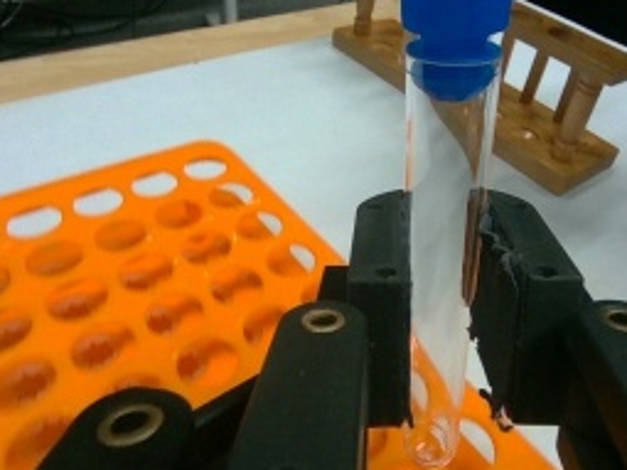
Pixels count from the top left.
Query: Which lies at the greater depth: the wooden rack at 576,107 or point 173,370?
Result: The wooden rack at 576,107.
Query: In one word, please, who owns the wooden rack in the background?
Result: Unknown
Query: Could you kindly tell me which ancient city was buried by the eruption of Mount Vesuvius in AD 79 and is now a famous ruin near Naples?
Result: That city was Pompeii.
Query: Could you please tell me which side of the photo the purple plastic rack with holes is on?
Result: The left, but it's orange.
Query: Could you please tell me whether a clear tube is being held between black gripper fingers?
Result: Yes, a clear tube is held between black gripper fingers.
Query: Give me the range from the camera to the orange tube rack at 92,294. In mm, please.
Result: 190 mm.
